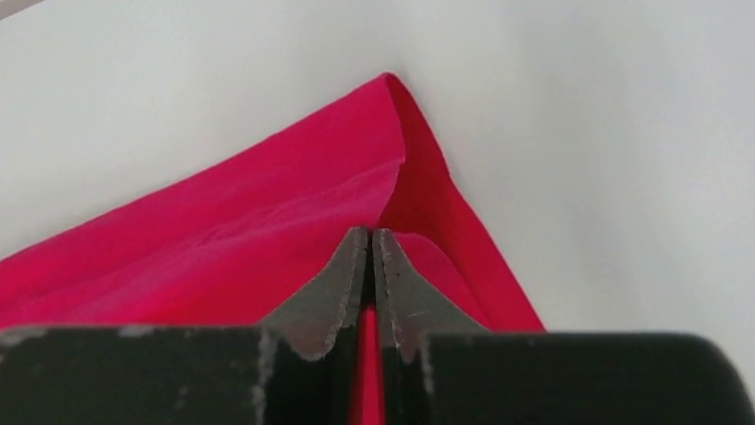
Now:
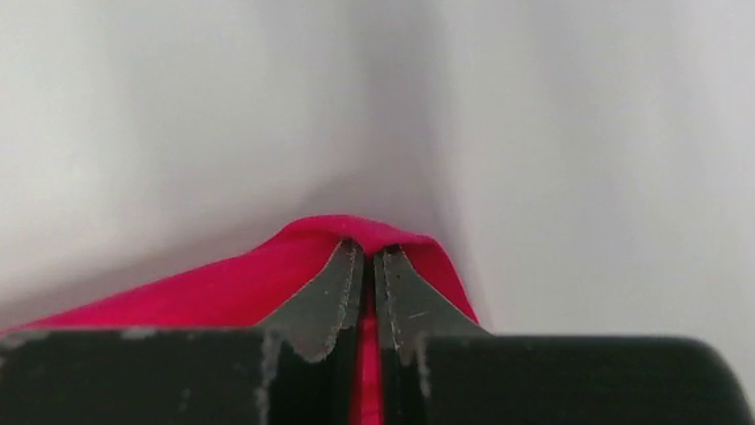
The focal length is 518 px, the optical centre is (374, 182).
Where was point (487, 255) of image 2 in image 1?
[519, 132]
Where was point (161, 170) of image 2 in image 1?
[313, 99]
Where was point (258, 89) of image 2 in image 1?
[378, 47]
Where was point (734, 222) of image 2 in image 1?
[671, 99]
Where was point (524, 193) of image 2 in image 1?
[540, 93]
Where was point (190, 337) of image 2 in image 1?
on the gripper
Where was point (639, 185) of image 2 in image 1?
[609, 82]
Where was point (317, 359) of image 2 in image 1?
on the gripper
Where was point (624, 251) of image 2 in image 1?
[605, 123]
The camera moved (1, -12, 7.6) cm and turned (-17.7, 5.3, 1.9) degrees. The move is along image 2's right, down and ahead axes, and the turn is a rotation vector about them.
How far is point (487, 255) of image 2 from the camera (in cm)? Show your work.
Same point in image 1: (519, 132)
Lens distortion: small
Corrected for the turn = (519, 132) rotated by (17.7, -5.3, -1.9) degrees = (473, -42)
Shift in y = -42 − 255 = -297 px
Pixels from centre = -42 − 182 = -224 px
Depth = (focal length × move down − pixels from centre × move ahead) / shift = (518 × (-12) − (-224) × 7.6) / (-297) = (-6216 − (-1702.4)) / (-297) = -4513.6 / (-297) = 15.2 cm
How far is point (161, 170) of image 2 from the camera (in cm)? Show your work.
Same point in image 1: (313, 99)
Lens distortion: small
Corrected for the turn = (313, 99) rotated by (17.7, -5.3, -1.9) degrees = (248, -80)
Shift in y = -80 − 170 = -250 px
Pixels from centre = -80 − 182 = -262 px
Depth = (focal length × move down − pixels from centre × move ahead) / shift = (518 × (-12) − (-262) × 7.6) / (-250) = (-6216 − (-1991.2)) / (-250) = -4224.8 / (-250) = 16.9 cm
